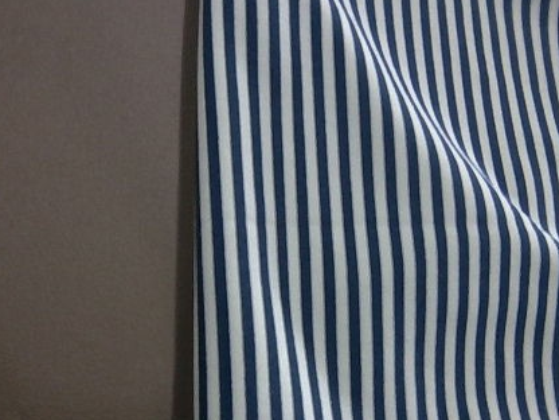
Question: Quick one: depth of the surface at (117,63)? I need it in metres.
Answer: 0.172 m, roughly.

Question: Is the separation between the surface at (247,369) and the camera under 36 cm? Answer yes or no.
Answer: yes

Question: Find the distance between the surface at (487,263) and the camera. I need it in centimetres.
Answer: Its depth is about 19.4 cm.

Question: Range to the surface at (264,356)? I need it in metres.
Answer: It's about 0.165 m away.

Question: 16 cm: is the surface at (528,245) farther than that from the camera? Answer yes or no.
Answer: yes

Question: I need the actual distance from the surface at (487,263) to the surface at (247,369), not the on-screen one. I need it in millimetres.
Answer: Looks like 82 mm.

